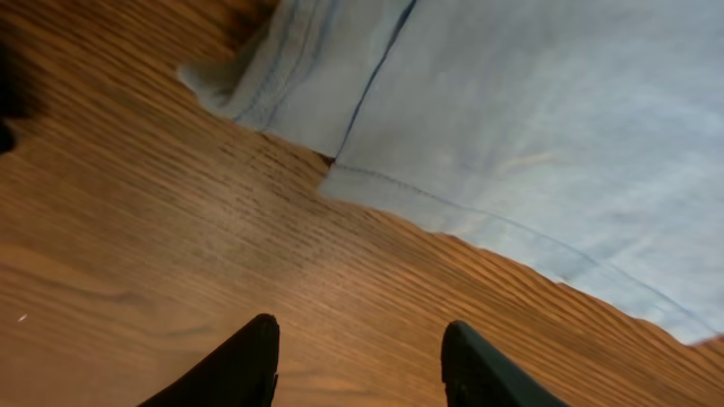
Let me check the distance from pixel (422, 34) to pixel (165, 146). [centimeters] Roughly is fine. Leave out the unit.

10

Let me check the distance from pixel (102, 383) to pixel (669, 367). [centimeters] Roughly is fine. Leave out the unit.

31

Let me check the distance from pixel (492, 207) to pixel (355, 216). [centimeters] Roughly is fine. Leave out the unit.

6

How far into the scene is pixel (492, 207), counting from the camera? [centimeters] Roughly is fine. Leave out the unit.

15

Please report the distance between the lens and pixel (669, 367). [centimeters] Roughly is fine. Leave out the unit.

19

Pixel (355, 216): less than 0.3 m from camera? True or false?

True.

